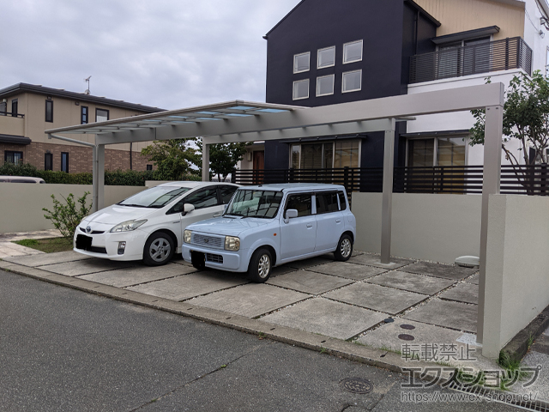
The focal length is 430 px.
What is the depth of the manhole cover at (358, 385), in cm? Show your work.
Edges: (340, 383), (373, 387)
Actual size ≈ 28.1 cm
Size in pixels = √((373 − 340)² + (387 − 383)²) = 33 px
Distance from the camera = focal length × actual size / size in pixels = 430 × 28.1 / 33 = 366.2 cm
